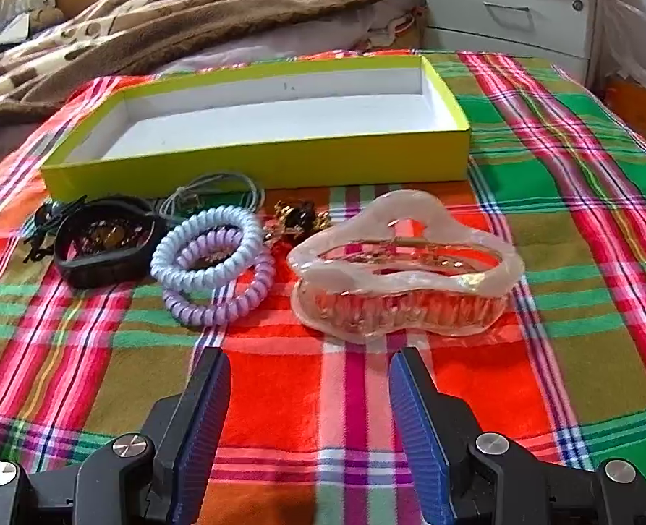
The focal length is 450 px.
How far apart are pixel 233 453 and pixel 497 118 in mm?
306

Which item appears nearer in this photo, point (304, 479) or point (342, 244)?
point (304, 479)

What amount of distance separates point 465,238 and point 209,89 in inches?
11.24

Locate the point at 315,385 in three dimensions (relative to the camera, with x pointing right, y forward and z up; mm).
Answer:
(-3, 162, -46)

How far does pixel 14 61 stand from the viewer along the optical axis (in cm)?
85.6

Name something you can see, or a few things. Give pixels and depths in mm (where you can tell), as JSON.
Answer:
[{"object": "plaid cloth", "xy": [634, 269], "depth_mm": 190}, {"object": "white nightstand", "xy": [513, 4], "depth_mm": 751}, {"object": "black bangle", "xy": [103, 243]}, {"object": "brown blanket", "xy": [19, 73], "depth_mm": 751}, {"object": "empty yellow-green box", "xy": [266, 165], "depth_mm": 250}]

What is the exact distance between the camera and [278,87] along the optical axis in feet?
1.192

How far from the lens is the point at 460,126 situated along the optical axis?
9.80 inches

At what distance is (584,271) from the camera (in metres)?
0.193

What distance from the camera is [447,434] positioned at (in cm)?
8.2

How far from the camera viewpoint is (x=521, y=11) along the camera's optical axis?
29.49 inches

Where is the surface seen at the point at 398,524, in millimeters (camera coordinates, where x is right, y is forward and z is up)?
(24, 120, -82)

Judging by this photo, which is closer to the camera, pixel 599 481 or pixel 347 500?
pixel 599 481

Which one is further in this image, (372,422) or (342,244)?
(342,244)

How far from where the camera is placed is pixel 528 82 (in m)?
0.374

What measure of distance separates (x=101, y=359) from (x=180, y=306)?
0.145 feet

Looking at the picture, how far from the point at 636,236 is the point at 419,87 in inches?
8.72

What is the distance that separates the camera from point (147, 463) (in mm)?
73
